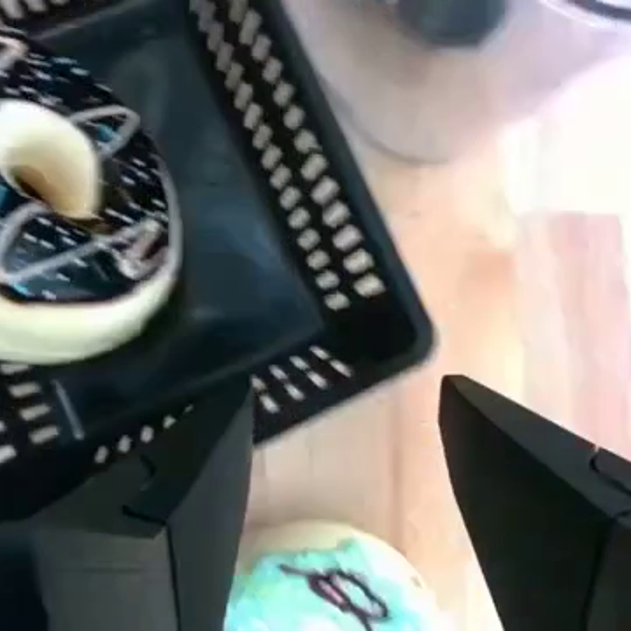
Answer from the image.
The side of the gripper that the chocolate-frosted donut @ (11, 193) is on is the left.
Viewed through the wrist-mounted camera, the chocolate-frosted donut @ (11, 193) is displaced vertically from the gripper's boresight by 1.4 inches up.
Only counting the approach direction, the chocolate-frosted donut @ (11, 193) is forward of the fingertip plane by 1.2 inches.
